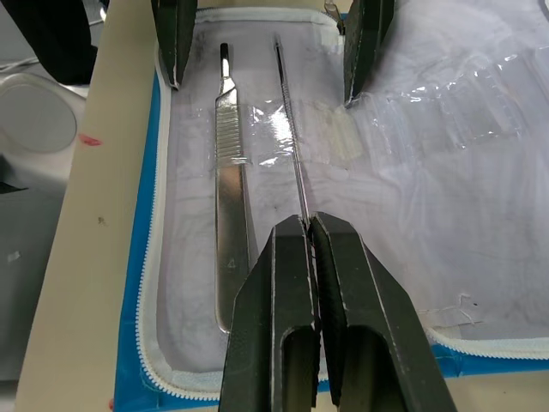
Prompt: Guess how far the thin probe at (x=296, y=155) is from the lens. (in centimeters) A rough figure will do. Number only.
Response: 13

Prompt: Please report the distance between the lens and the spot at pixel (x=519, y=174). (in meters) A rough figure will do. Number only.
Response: 0.12

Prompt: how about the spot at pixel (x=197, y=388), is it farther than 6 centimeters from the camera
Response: yes

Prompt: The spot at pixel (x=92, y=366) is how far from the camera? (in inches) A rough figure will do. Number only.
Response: 4

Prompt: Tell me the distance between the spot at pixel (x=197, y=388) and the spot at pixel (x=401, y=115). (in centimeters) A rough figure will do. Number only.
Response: 12

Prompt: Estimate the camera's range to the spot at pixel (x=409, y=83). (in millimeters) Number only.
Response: 141

